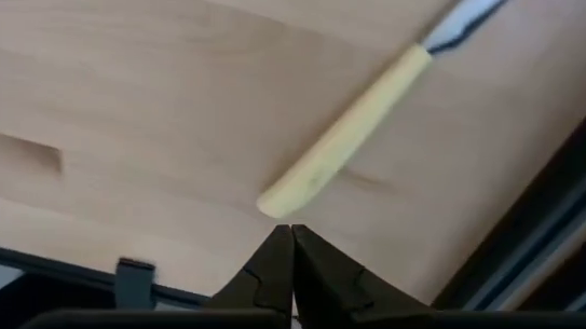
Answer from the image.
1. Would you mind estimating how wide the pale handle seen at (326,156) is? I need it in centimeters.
1.8 cm.
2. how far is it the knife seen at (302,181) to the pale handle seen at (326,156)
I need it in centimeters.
2.0 cm.
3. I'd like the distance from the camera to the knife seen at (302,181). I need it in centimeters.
19.3 cm.
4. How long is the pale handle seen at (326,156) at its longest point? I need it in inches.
4.6 in.
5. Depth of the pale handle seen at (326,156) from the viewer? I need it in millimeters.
183 mm.
